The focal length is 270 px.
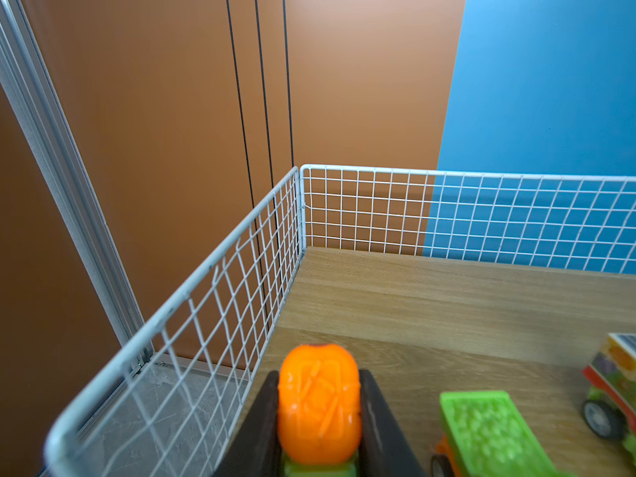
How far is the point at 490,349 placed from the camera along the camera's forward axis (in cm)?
14.7

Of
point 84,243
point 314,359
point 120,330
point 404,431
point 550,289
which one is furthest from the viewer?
point 120,330

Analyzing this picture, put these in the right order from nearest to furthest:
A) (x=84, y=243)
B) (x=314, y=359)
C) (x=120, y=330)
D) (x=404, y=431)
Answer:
(x=314, y=359), (x=404, y=431), (x=84, y=243), (x=120, y=330)

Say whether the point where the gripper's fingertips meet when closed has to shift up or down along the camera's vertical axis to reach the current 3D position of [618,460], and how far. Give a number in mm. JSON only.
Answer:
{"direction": "down", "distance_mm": 31}

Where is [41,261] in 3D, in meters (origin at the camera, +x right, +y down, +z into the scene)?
(-0.474, 0.036, 0.463)

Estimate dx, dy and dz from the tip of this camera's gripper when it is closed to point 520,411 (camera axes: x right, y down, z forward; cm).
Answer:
(9.0, 2.4, 2.4)

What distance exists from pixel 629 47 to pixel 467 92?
0.487ft

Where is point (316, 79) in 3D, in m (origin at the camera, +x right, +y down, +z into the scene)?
(-0.002, -0.191, 0.338)

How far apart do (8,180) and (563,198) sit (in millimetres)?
790

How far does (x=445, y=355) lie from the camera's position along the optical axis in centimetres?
14.4

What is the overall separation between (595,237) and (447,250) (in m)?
0.179

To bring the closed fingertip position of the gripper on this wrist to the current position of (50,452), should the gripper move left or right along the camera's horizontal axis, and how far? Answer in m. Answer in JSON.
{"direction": "left", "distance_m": 0.047}

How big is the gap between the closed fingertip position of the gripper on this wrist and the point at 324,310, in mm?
78

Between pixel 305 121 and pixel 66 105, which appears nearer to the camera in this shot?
pixel 305 121

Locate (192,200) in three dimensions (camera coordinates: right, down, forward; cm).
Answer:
(-21.7, -6.3, 46.3)

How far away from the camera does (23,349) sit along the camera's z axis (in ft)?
1.469

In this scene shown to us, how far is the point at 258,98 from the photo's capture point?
1.193 feet

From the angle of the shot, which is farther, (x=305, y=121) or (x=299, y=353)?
(x=305, y=121)

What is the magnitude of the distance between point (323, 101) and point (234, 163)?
0.163m

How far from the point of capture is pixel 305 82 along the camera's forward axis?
0.342m

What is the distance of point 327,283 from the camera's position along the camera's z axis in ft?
0.646

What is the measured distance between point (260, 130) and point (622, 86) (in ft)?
1.380

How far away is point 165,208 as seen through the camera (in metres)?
0.484

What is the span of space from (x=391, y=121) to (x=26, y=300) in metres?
0.632

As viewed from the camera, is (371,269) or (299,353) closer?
(299,353)

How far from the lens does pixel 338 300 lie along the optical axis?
0.594ft

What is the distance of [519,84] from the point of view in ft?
0.971
